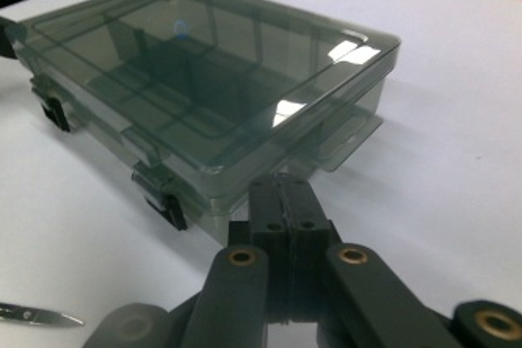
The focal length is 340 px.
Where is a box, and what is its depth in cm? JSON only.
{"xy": [273, 115], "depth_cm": 13.9}
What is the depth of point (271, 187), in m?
0.10
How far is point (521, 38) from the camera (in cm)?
24.5
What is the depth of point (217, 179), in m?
0.12
